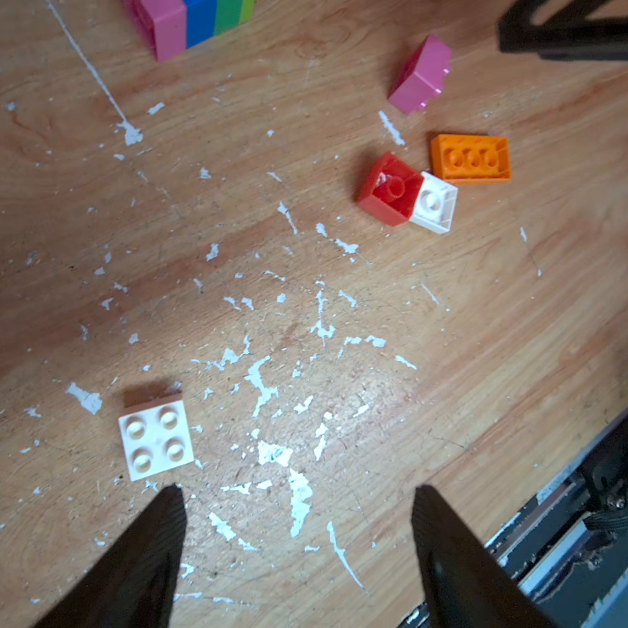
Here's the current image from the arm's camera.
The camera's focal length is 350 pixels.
In this picture, how far from the camera is the white brick? Answer in a sentence.
Answer: The white brick lies at roughly 7.1 inches from the camera.
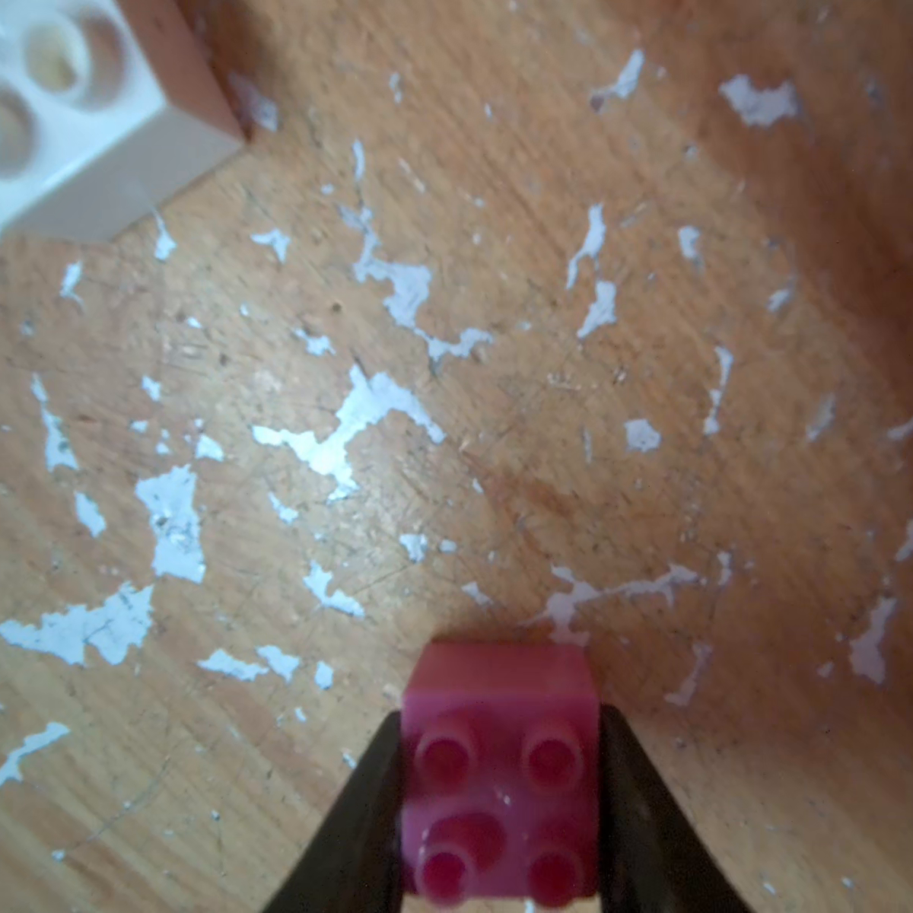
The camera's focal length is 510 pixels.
In this picture, how far from the camera is the white brick at (55, 119)? Answer in a sentence.
Answer: The white brick at (55, 119) lies at roughly 2.9 inches from the camera.
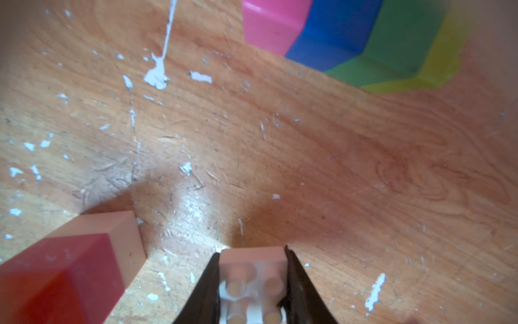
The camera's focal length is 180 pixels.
In this picture, how far from the camera is the white brick at (252, 283)? Answer in a sentence.
Answer: The white brick at (252, 283) lies at roughly 3.2 inches from the camera.
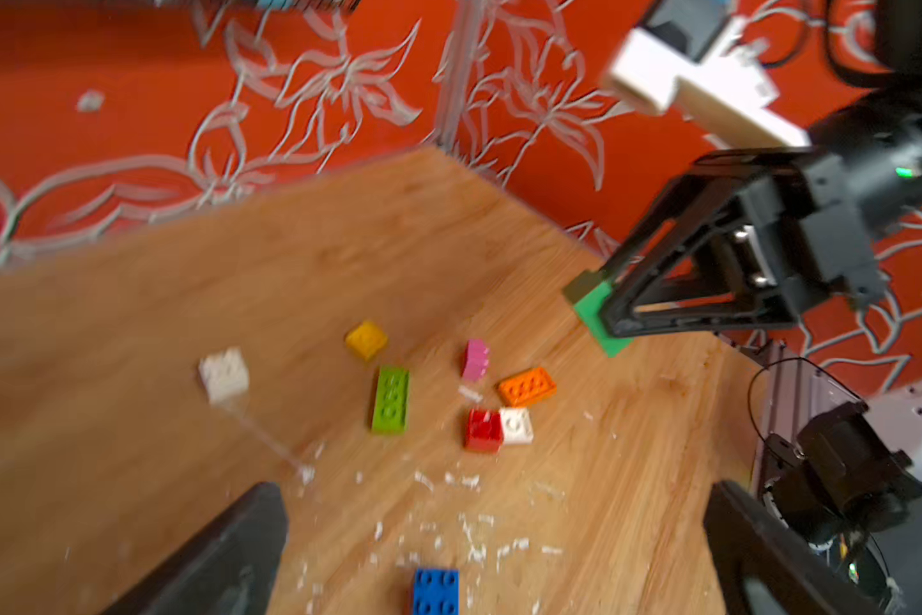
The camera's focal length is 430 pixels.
In this picture, how far from the camera is the blue brick? Answer in a sentence.
Answer: The blue brick lies at roughly 12.0 inches from the camera.
